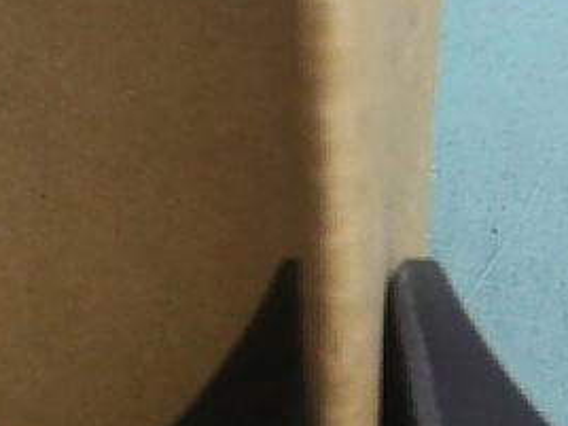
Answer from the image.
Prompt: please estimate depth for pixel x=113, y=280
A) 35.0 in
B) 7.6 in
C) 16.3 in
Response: B

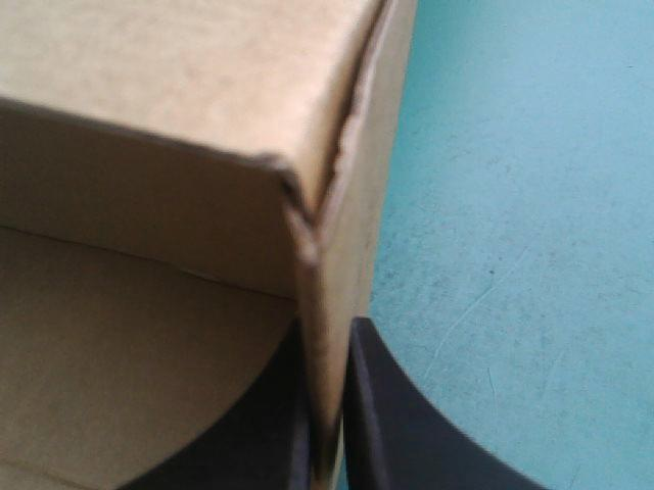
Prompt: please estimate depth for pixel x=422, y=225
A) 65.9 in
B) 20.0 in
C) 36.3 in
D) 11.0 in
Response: D

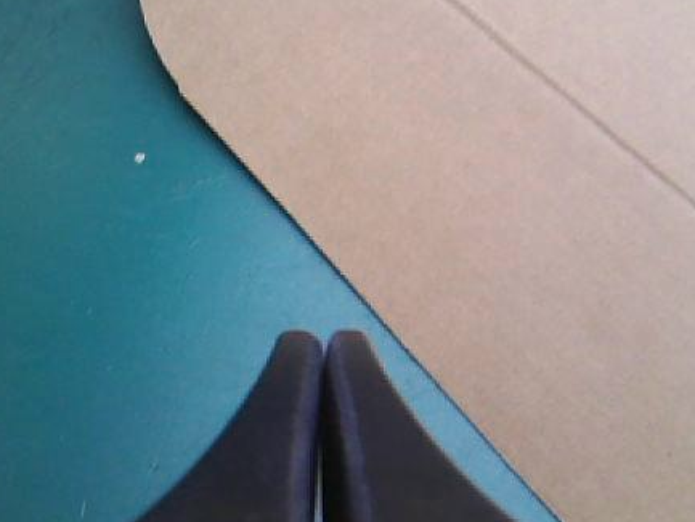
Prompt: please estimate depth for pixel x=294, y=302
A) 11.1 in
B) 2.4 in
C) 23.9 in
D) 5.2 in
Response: A

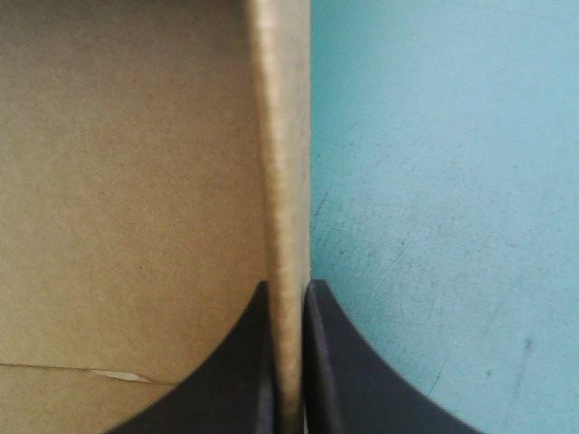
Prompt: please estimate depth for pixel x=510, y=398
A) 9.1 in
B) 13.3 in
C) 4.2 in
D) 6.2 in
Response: B

